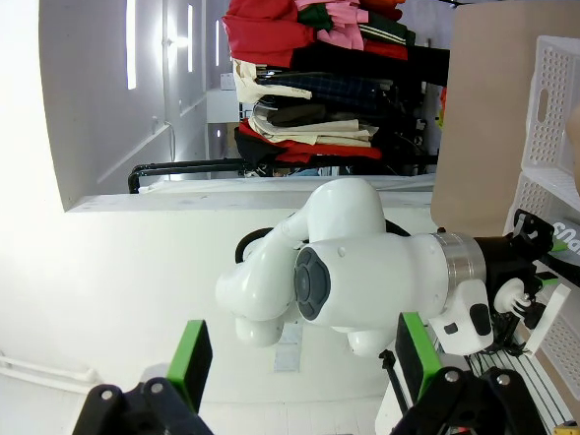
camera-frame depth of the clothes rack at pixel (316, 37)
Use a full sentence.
The picture puts the clothes rack at pixel (316, 37) at a depth of 156 centimeters.
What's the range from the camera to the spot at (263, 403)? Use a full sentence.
The estimated depth of the spot at (263, 403) from the camera is 262 centimeters.
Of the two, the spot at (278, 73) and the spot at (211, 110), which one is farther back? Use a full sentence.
Of the two, the spot at (278, 73) and the spot at (211, 110), the farther is the spot at (211, 110).
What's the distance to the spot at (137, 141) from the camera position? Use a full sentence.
The spot at (137, 141) appears at a camera distance of 307 centimeters.
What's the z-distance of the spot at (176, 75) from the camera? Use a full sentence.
The distance from the camera to the spot at (176, 75) is 418 centimeters.
